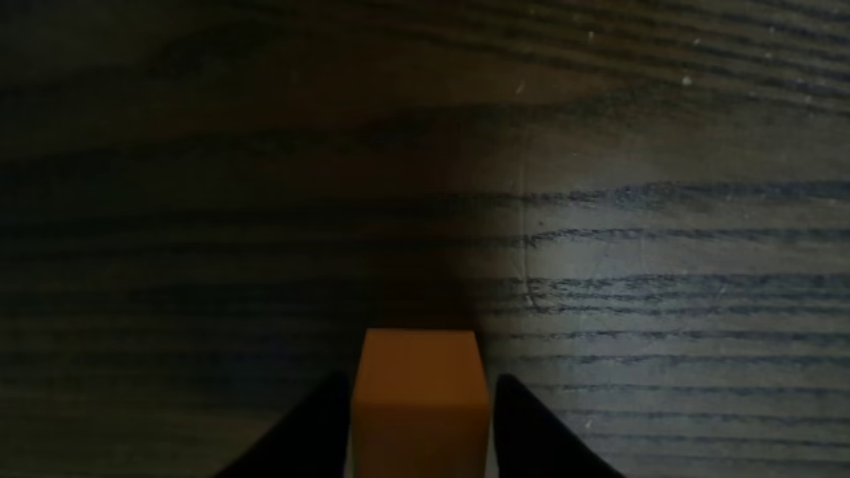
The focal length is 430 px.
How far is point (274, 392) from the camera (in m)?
0.11
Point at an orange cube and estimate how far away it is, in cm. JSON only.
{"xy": [420, 404], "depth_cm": 7.8}
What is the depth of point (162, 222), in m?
0.09
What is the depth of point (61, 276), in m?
0.10
